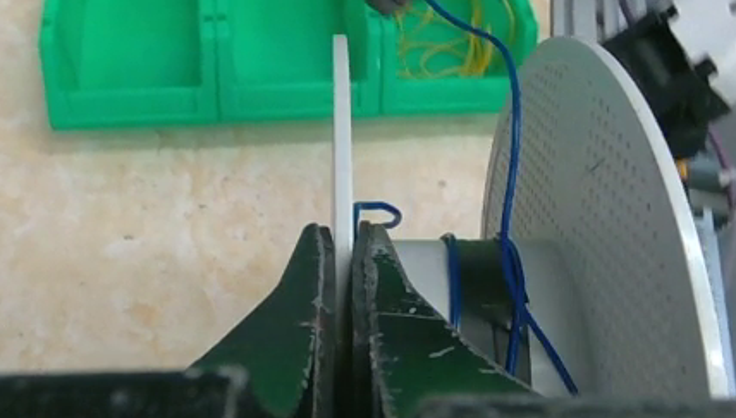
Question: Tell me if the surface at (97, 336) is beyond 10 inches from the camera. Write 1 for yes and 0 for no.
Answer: 1

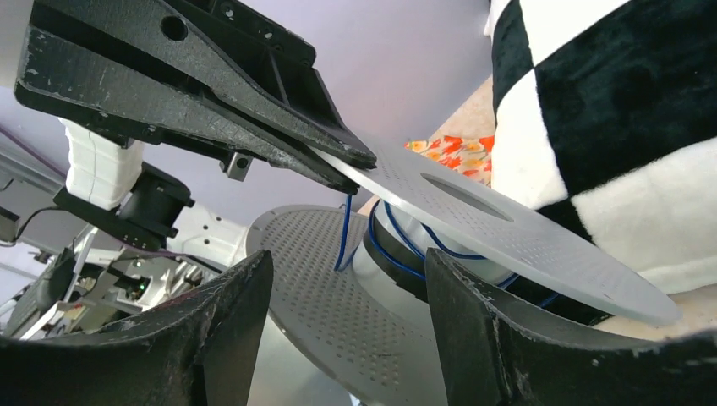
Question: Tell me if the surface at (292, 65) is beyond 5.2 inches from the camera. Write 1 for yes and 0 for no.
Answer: 1

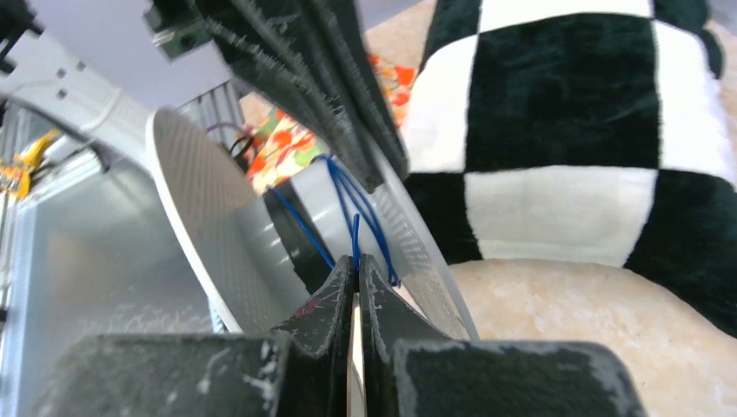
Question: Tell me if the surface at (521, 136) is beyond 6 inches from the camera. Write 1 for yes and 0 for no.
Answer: 1

